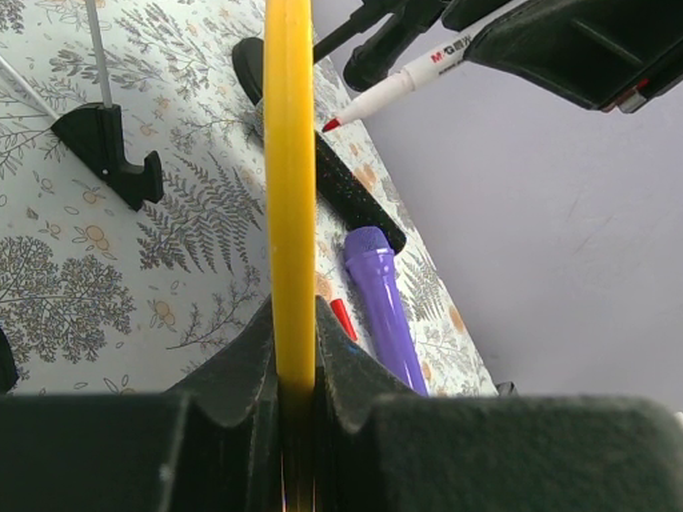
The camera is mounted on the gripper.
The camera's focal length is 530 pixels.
What is the depth value of the spot at pixel 376,270? [m] Answer in JSON.
Answer: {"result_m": 0.517}
What is the depth value of the spot at pixel 398,131? [m] Answer in JSON.
Answer: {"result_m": 0.818}
What is the depth value of the spot at pixel 83,68? [m] Answer in JSON.
Answer: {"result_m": 0.340}
What is the depth value of the spot at pixel 132,227? [m] Answer in JSON.
Answer: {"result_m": 0.320}
What is the depth value of the spot at pixel 354,252? [m] Answer in JSON.
Answer: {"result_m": 0.521}
